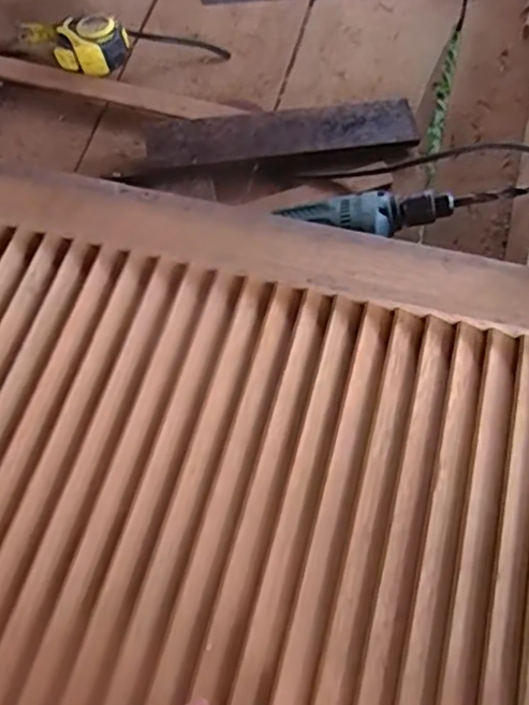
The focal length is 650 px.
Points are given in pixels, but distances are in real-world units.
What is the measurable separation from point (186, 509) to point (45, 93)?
1.830ft

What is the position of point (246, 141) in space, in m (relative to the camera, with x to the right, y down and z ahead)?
(-0.020, -0.231, 0.720)

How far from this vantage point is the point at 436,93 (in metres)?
0.80

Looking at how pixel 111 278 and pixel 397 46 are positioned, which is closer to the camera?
pixel 111 278

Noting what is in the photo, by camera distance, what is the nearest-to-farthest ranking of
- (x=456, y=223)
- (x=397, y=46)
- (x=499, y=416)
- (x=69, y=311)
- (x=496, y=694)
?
(x=496, y=694) < (x=499, y=416) < (x=69, y=311) < (x=456, y=223) < (x=397, y=46)

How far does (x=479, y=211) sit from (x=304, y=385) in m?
0.34

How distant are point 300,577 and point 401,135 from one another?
0.51 meters

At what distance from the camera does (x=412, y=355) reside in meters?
0.52

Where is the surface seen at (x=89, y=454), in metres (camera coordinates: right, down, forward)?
(-0.130, 0.076, 0.493)

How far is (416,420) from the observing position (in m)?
0.49

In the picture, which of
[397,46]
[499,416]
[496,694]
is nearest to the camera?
[496,694]

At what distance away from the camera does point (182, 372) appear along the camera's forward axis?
516 mm

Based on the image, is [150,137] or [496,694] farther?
[150,137]

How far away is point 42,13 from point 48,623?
764mm

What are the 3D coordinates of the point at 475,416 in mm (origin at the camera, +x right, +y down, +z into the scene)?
(161, 49, 491)

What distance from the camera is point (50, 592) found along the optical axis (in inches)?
17.74

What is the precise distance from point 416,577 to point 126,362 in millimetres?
271

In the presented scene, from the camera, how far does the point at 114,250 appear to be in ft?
1.85

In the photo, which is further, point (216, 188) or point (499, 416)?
point (216, 188)

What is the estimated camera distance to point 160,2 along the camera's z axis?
0.85 metres

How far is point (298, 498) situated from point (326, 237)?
0.22 m

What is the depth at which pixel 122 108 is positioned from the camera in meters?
0.77

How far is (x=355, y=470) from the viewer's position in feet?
1.56
